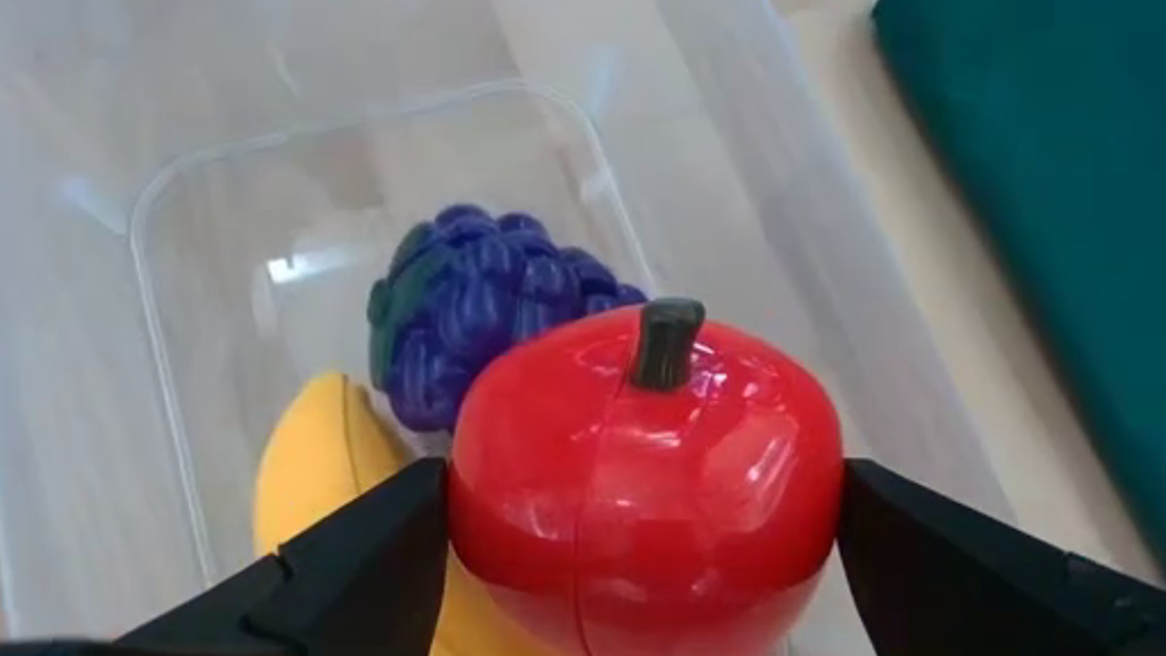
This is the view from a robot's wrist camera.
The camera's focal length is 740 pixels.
Input: Which side of the frame, right or left, holds the tupperware? Answer in JSON.
Output: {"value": "left"}
Input: If I want a cropped picture showing the tupperware without the red fruit at column 650, row 463, should I cut from the left or right side? Answer in JSON.
Output: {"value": "right"}
Input: In a depth image where larger numbers mean farther from the camera, which would have the smaller value, the tupperware or the red fruit at column 650, row 463? Answer in JSON.
Output: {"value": "the red fruit"}
